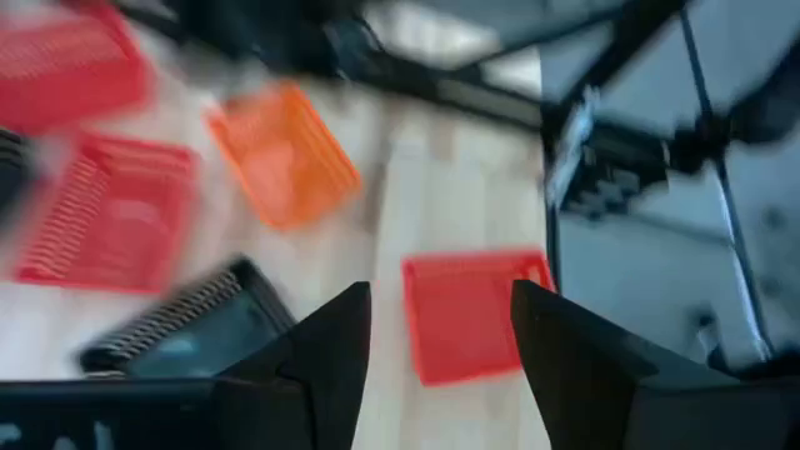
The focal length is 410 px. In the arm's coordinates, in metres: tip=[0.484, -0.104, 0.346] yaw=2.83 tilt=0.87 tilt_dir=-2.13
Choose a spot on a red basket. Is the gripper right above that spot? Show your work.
Red basket: at (109, 233)
Spot straight below the gripper: (321, 402)
Gap right in the picture ≈ -0.233 m
Gap up in the picture ≈ 0.155 m
Picture right, in the arm's axes = (cos(yaw), sin(yaw)) = (cos(2.83), sin(2.83)) = (-0.952, 0.307)
Picture up, in the arm's axes = (-sin(yaw), cos(yaw)) = (-0.307, -0.952)
Move = gap right × picture right + gap up × picture up = -0.233 × (-0.952, 0.307) + 0.155 × (-0.307, -0.952) = (0.174, -0.219) m
New position = tip + move = (0.484, -0.104) + (0.174, -0.219) = (0.658, -0.323) m
Distance to move = √(0.174² + (-0.219)²) = 0.280 m
Lined up (within 0.02 m)? 0.280 ≥ 0.02, so no
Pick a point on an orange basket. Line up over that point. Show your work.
Orange basket: at (281, 150)
Spot straight below the gripper: (321, 402)
Gap right in the picture ≈ -0.076 m
Gap up in the picture ≈ 0.286 m
Picture right, in the arm's axes = (cos(yaw), sin(yaw)) = (cos(2.83), sin(2.83)) = (-0.952, 0.307)
Picture up, in the arm's axes = (-sin(yaw), cos(yaw)) = (-0.307, -0.952)
Move = gap right × picture right + gap up × picture up = -0.076 × (-0.952, 0.307) + 0.286 × (-0.307, -0.952) = (-0.015, -0.296) m
New position = tip + move = (0.484, -0.104) + (-0.015, -0.296) = (0.469, -0.400) m
Distance to move = √((-0.015)² + (-0.296)²) = 0.296 m
Lined up already (within 0.02 m)? 0.296 ≥ 0.02, so no
